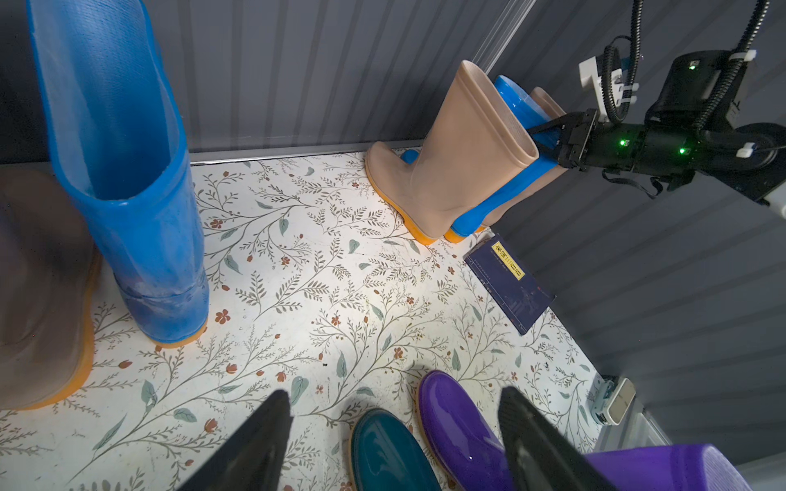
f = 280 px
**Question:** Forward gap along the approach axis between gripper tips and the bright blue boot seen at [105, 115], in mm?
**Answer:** About 159 millimetres, forward only.

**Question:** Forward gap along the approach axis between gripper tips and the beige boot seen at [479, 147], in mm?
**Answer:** About 361 millimetres, forward only.

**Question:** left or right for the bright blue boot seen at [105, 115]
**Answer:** Left!

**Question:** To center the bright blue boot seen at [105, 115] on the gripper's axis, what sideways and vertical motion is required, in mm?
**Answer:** Move the gripper 212 millimetres to the left and 77 millimetres up.

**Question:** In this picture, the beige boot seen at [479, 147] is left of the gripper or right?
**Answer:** Right!

